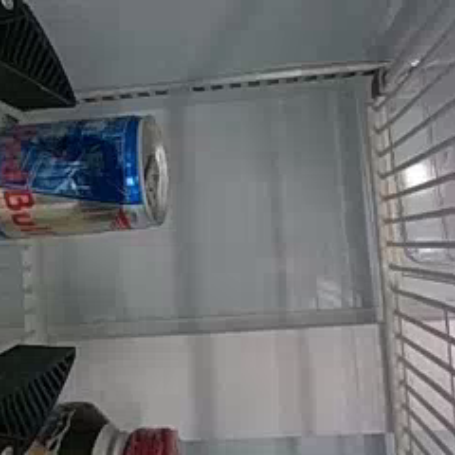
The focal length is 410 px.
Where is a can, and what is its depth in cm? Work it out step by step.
Position in the image: (65, 177)
Opposite edges: (17, 125), (27, 237)
Size in pixels = √((27 − 17)² + (237 − 125)²) = 112 px
True size ≈ 4.9 cm
Distance = focal length × true size ÷ size in pixels = 410 × 4.9 ÷ 112 = 17.9 cm
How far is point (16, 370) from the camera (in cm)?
15.0
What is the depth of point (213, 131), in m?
0.338
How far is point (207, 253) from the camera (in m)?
0.340
